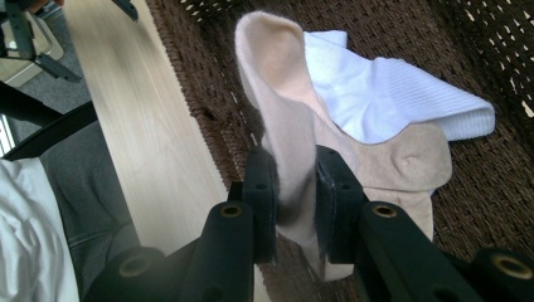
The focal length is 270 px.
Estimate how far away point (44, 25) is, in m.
1.199
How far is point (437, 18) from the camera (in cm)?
27.7
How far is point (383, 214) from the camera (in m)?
0.070
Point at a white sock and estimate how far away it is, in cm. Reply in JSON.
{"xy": [389, 95], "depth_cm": 26.1}
